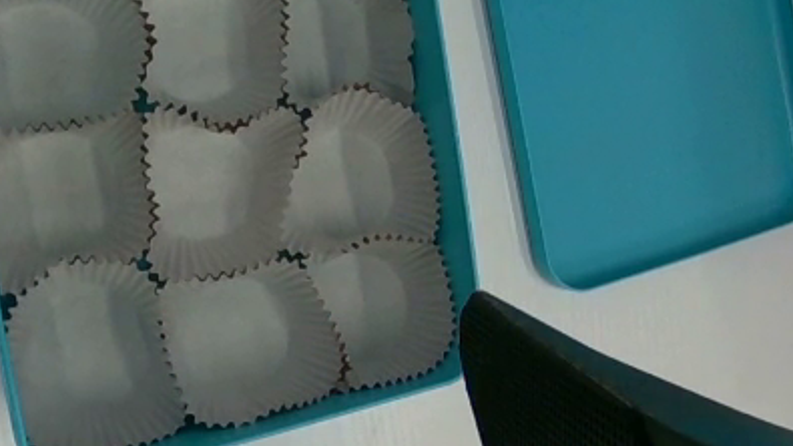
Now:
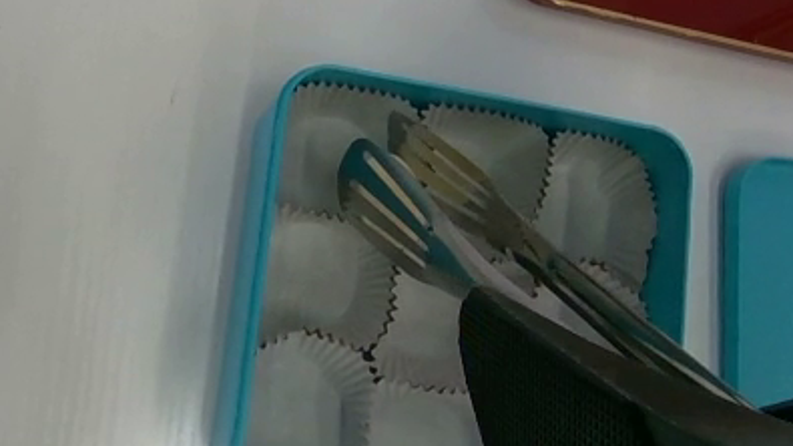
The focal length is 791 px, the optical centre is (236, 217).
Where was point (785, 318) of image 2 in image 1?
[564, 79]
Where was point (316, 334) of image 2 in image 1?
[78, 261]
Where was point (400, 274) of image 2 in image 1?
[151, 165]
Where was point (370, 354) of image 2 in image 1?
[145, 261]
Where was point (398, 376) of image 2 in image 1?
[184, 273]
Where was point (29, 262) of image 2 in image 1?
out of view
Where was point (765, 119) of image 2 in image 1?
out of view
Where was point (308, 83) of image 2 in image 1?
out of view
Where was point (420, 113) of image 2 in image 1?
out of view
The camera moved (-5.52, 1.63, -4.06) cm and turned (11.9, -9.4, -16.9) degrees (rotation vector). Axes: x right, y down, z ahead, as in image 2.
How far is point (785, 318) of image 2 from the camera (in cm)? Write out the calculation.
In image 1: (564, 79)
Lens distortion: too large to triangulate
Depth by eye ≈ 39.4 cm
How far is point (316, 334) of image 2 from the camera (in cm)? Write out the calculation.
In image 1: (78, 261)
Lens distortion: small
With the camera's turn undone = (78, 261) rotated by (-11.9, 9.4, 16.9) degrees = (176, 396)
Shift in x = 176 − 316 = -140 px
Pixels from centre = 176 − 236 = -60 px
Depth = (focal length × move right − pixels from centre × move ahead) / shift = (791 × (-5.52) − (-60) × (-4.06)) / (-140) = (-4366.32 − 243.6) / (-140) = -4609.92 / (-140) = 32.9 cm
